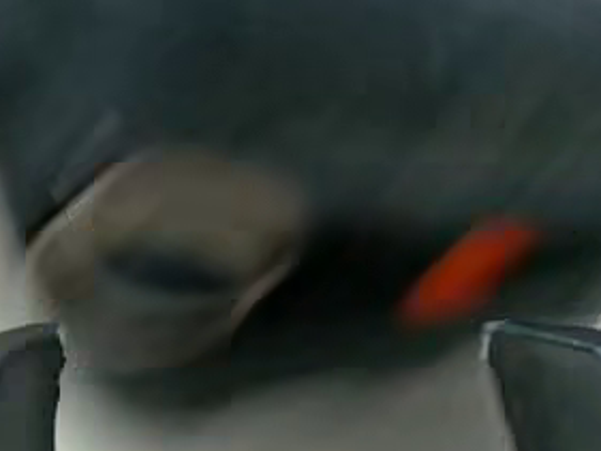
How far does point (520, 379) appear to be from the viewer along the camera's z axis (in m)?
0.102

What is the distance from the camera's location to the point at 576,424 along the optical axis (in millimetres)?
85

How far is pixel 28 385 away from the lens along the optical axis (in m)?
0.082

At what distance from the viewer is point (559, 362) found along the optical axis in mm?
90
